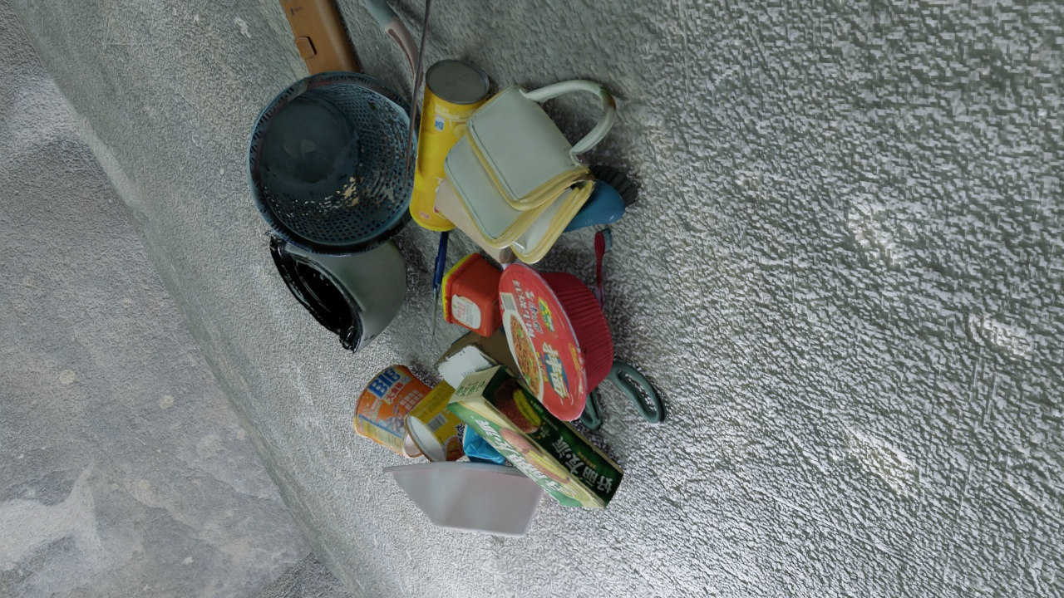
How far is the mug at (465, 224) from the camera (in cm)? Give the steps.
Endpoints: (436, 189), (506, 265)
Physical span ≈ 12.1 cm
Span in the image = √((506 − 436)² + (265 − 189)²) = 103 px
Focal length ≈ 760 px
Distance = focal length × physical span ÷ span in the image = 760 × 12.1 ÷ 103 = 89.3 cm
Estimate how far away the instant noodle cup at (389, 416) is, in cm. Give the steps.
Endpoints: (402, 364), (389, 449)
Physical span ≈ 15.4 cm
Span in the image = √((402 − 389)² + (449 − 364)²) = 86 px
Distance = focal length × physical span ÷ span in the image = 760 × 15.4 ÷ 86 = 136.1 cm
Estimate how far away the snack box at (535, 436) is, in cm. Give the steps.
Endpoints: (463, 379), (609, 502)
Physical span ≈ 26.2 cm
Span in the image = √((609 − 463)² + (502 − 379)²) = 191 px
Distance = focal length × physical span ÷ span in the image = 760 × 26.2 ÷ 191 = 104.3 cm
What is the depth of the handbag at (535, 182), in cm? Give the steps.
Endpoints: (591, 81), (471, 239)
Physical span ≈ 19.2 cm
Span in the image = √((591 − 471)² + (239 − 81)²) = 198 px
Distance = focal length × physical span ÷ span in the image = 760 × 19.2 ÷ 198 = 73.7 cm
